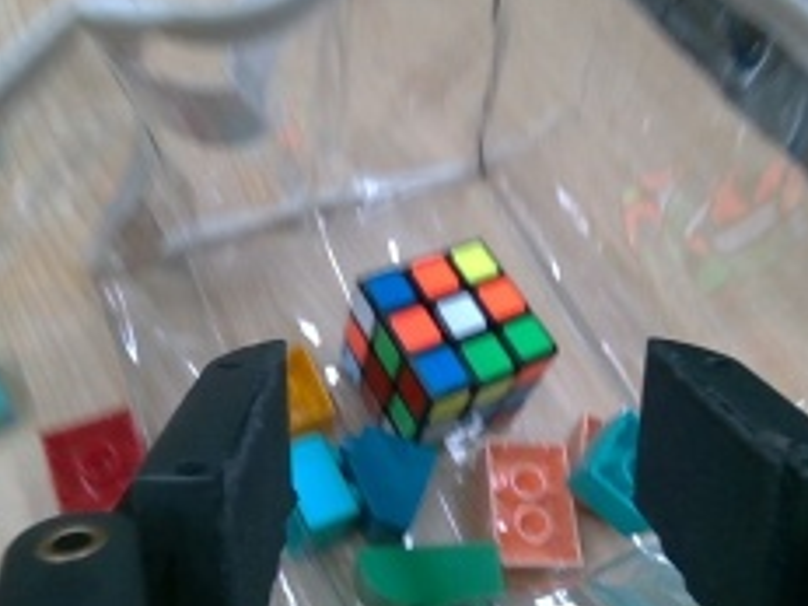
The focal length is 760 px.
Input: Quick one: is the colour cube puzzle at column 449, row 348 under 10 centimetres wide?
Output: yes
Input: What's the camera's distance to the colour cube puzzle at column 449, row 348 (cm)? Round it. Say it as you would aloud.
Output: twenty-seven centimetres
